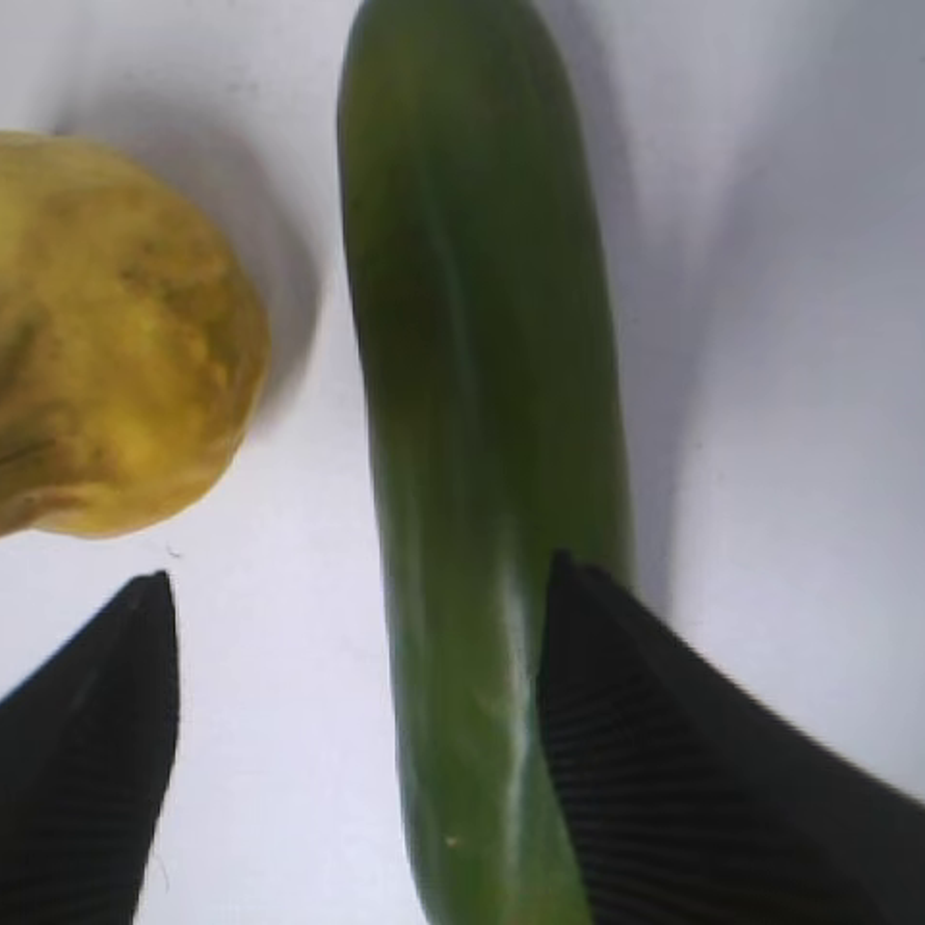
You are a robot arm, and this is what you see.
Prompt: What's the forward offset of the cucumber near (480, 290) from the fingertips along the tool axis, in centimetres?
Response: About 3.5 centimetres.

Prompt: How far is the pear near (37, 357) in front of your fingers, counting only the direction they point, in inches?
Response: About 1.3 inches.

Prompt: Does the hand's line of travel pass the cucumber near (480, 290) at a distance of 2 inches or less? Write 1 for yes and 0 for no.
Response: 1

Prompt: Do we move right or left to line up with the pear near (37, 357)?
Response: Left.

